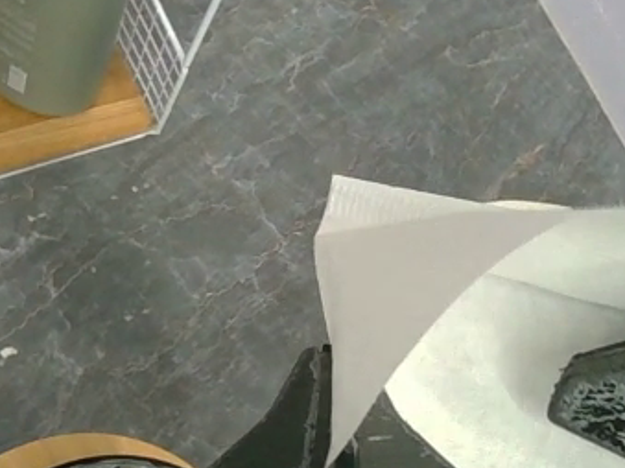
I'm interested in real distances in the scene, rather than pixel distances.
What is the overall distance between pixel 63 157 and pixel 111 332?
0.104m

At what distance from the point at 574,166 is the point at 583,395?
0.518 metres

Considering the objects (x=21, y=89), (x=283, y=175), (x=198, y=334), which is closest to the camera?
(x=21, y=89)

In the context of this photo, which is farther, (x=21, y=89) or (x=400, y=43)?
(x=400, y=43)

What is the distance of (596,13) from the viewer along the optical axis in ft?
2.251

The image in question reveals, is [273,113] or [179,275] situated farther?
[273,113]

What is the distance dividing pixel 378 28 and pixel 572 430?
0.488 metres

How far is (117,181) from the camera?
0.469 metres

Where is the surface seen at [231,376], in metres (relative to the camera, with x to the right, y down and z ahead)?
(-0.046, 0.082, 0.454)

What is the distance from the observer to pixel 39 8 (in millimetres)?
364

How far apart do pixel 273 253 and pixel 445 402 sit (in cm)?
34.2

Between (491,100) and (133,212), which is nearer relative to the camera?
(133,212)

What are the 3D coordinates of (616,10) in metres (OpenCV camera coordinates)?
(0.260, -0.191, 0.675)

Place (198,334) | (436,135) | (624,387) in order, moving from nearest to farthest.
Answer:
(624,387) → (198,334) → (436,135)

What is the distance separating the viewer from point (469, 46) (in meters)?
0.625

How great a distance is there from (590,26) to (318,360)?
63.3 centimetres

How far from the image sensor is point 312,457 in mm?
92

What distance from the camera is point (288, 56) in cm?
55.1

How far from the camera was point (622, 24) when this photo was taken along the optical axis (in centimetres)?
67.5

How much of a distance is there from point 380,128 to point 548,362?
1.374 feet

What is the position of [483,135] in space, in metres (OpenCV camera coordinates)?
(0.129, -0.074, 0.598)

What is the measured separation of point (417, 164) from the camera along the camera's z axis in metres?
0.563

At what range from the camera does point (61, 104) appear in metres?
0.439
